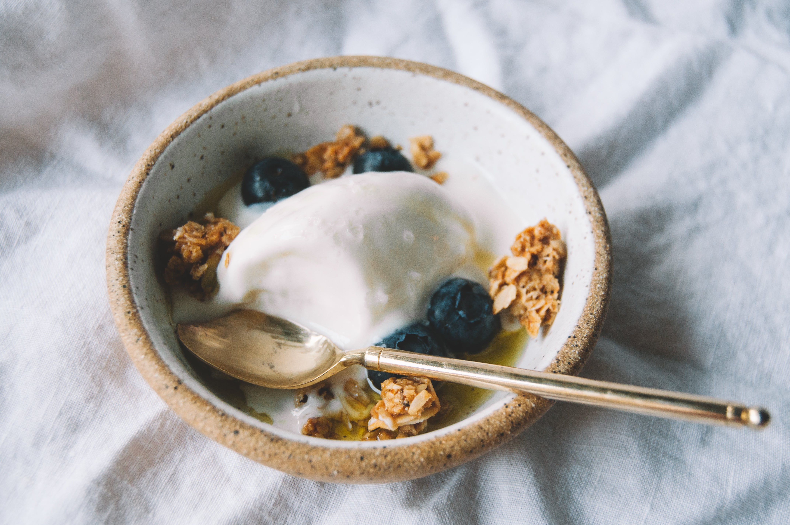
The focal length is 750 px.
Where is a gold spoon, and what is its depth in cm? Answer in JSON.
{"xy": [320, 357], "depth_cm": 18.5}
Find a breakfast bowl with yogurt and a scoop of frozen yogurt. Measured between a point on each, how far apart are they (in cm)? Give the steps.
Breakfast bowl with yogurt: pixel (360, 258), depth ≈ 18.9 cm
Scoop of frozen yogurt: pixel (351, 255), depth ≈ 18.8 cm
Gap in the image plane ≈ 0.3 cm
Depth gap = 18.9 - 18.8 = 0.1 cm
Total distance = √(gap in the image plane² + depth gap²) = √(0.3² + 0.1²) = 0.3 cm
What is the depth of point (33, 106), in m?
0.239
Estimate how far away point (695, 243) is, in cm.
24.0
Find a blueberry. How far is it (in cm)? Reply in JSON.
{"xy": [409, 344], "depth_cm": 18.4}
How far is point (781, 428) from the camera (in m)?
0.202
